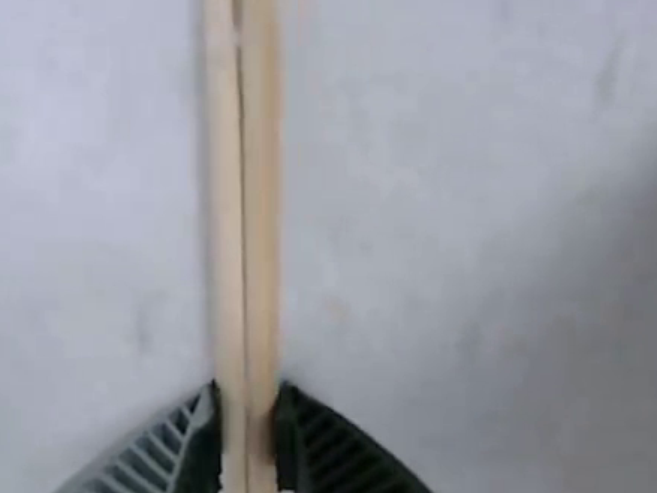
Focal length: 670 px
<question>depth of point [367, 355]</question>
<answer>About 0.124 m from the camera.</answer>
<question>What is the depth value of point [321, 298]?</question>
<answer>Roughly 0.122 m from the viewpoint.</answer>
<question>In this picture, how far from the camera is point [154, 206]?</question>
<answer>Somewhere near 0.118 m.</answer>
<question>Please tell me the depth of point [304, 2] as seen from the camera.</question>
<answer>I'd estimate 0.112 m.</answer>
<question>What distance is point [210, 354] from the camera at?</question>
<answer>That's 0.122 m.</answer>
<question>Where along the depth axis is point [335, 328], counting from the camera?</question>
<answer>It's roughly 0.123 m from the lens.</answer>
